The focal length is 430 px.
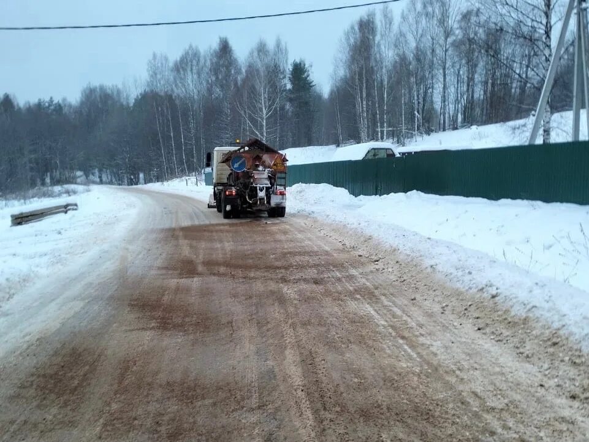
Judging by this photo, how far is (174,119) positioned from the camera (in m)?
67.1

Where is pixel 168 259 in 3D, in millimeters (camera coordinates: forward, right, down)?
(9273, -2700, 826)

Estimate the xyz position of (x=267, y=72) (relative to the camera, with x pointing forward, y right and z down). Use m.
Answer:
(45.22, -2.81, -15.53)

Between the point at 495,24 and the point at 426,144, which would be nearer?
the point at 495,24

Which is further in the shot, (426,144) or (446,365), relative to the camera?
(426,144)

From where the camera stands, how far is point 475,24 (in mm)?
23578

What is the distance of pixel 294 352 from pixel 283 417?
3.78 ft

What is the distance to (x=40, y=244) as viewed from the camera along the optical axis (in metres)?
11.6

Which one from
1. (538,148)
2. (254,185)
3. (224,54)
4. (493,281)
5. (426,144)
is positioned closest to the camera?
(493,281)

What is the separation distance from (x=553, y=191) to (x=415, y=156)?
7.13m

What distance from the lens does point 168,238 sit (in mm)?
12266

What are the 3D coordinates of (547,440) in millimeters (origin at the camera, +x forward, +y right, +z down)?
(2838, 1656, 1436)

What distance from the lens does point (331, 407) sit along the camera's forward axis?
332 centimetres

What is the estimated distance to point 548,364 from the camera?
3.87 meters

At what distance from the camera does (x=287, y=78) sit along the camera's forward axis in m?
62.9

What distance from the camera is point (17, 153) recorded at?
75375mm

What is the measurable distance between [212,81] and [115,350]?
61.0 meters

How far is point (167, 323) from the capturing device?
5.33 m

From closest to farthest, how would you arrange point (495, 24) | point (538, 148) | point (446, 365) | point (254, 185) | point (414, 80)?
point (446, 365), point (538, 148), point (254, 185), point (495, 24), point (414, 80)

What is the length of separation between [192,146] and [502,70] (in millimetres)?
45737

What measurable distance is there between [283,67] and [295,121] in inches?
530

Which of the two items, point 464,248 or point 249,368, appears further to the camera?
point 464,248

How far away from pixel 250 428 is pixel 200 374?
100 cm
